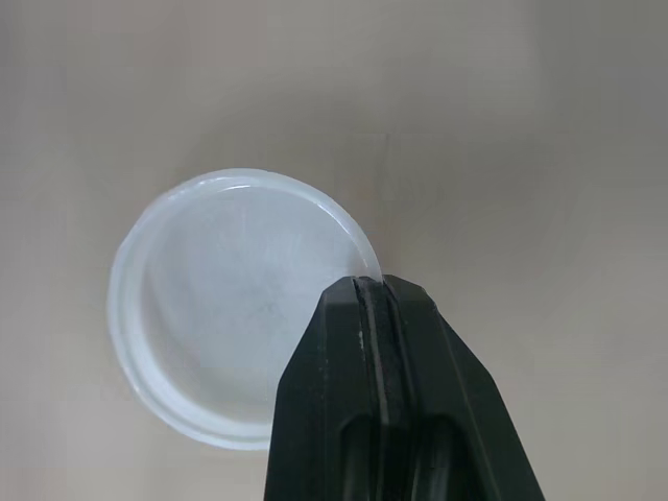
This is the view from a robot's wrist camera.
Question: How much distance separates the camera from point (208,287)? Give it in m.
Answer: 0.109

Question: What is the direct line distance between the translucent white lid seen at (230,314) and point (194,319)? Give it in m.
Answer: 0.009

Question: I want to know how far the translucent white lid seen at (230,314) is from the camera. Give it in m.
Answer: 0.110

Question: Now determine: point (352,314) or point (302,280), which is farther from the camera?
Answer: point (302,280)

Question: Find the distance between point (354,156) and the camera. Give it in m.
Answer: 0.116

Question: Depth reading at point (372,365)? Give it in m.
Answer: 0.062

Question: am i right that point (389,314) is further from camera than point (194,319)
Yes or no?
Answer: No

